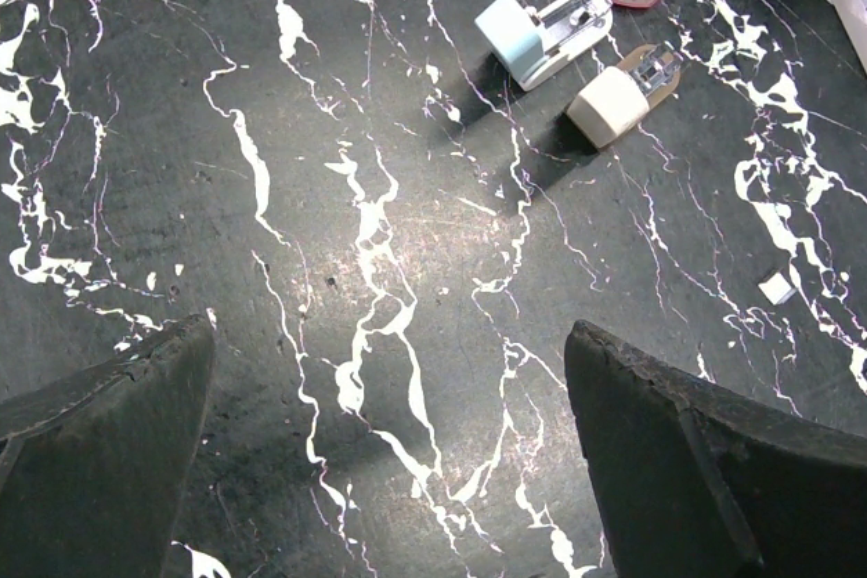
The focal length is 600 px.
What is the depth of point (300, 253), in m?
0.255
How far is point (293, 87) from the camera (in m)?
0.267
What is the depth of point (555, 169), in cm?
27.8
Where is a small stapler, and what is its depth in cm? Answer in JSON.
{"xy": [646, 64], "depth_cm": 27.7}
